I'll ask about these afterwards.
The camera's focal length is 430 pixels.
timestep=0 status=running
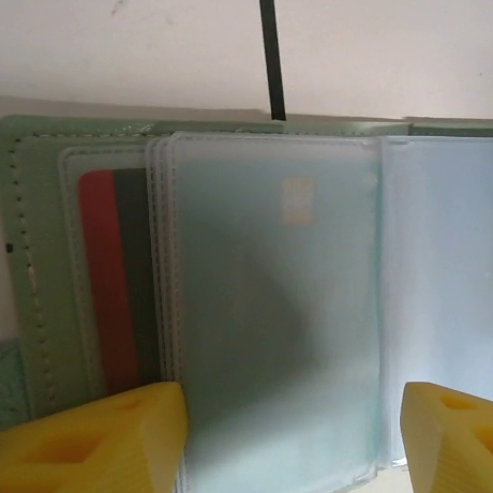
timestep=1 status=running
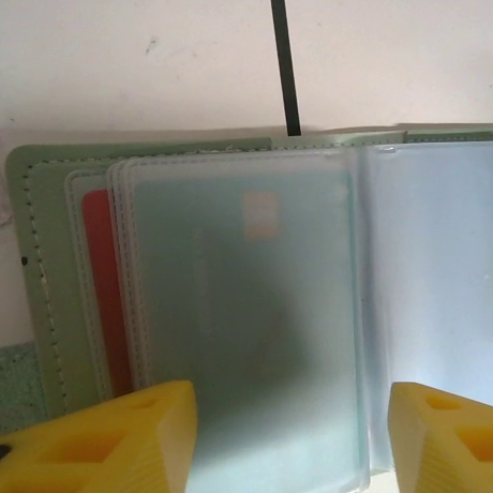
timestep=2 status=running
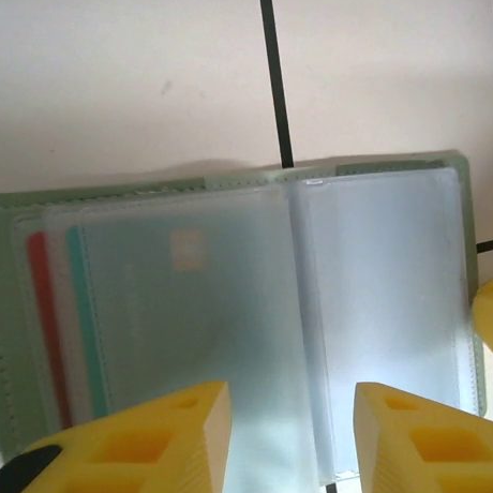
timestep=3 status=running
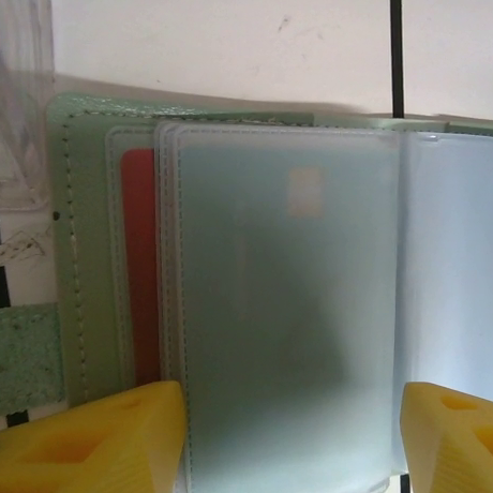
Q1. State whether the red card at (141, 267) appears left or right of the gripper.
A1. Left, no doubt.

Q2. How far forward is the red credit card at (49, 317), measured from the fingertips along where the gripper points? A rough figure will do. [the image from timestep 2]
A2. 18 millimetres more.

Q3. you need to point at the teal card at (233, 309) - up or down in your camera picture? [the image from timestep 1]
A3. Up, toward the teal card at (233, 309).

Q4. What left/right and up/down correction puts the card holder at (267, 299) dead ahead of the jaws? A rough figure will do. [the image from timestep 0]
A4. Correction is 6 millimetres left and 19 millimetres up.

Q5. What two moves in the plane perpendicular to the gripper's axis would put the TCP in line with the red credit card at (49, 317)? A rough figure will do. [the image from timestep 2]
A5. 62 millimetres left and 9 millimetres up.

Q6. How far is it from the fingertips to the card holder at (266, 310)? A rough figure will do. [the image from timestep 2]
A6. That's about 37 millimetres.

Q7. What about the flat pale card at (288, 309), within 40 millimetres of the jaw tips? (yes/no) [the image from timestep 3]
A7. yes

